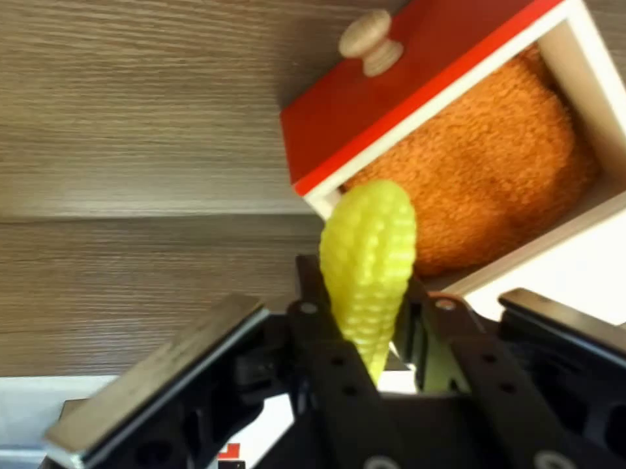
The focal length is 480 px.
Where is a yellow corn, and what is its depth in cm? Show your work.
Location: (368, 238)
Edge pixels: (320, 263), (405, 288)
Span in pixels = sqrt((405 - 320)**2 + (288 - 263)**2) = 89 px
True span ~ 2.6 cm
Distance = focal length * true span / span in pixels = 480 * 2.6 / 89 = 14.0 cm
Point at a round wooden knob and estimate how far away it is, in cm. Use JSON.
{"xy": [365, 43], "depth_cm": 20.9}
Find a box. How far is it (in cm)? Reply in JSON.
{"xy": [448, 40], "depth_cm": 18.0}
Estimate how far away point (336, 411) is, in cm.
8.2
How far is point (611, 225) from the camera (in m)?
0.190
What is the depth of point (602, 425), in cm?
10.1
